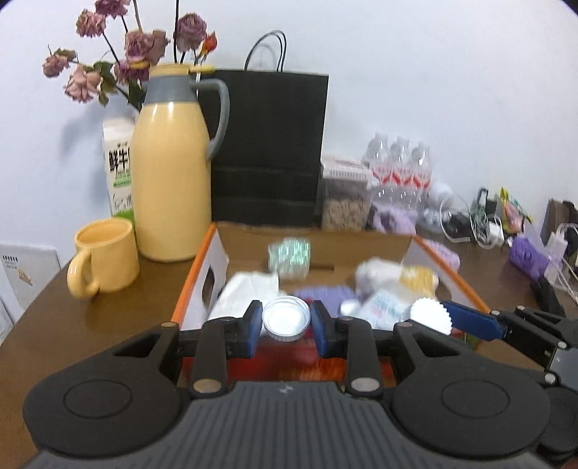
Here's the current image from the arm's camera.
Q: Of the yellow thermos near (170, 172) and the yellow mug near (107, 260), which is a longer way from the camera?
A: yellow thermos
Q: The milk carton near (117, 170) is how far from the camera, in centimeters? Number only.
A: 43.4
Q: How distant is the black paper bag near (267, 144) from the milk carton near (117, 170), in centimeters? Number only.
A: 30.3
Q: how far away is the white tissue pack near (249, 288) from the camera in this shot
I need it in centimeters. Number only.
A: 29.8
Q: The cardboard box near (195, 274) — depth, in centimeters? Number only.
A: 27.3
